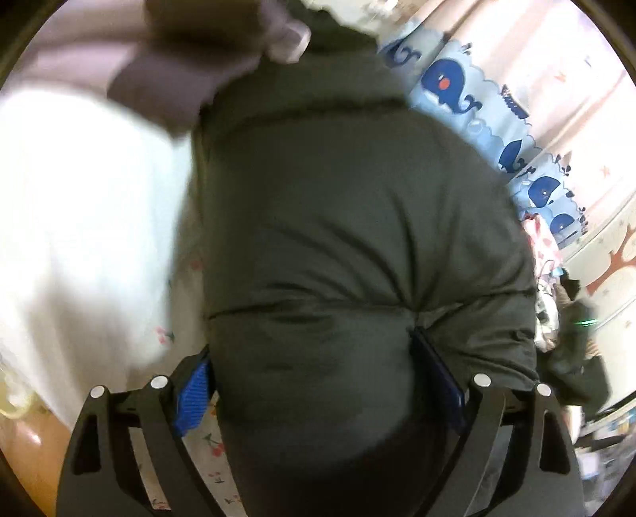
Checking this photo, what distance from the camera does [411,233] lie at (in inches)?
4.50

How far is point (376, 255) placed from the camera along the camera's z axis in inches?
4.21

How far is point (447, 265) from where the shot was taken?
0.117 metres

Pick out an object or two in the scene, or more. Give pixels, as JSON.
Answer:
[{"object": "padded jacket", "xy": [358, 223]}, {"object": "curtain", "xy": [497, 119]}, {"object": "bedsheet", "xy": [207, 449]}]

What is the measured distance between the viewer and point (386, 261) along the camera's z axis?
4.26 inches
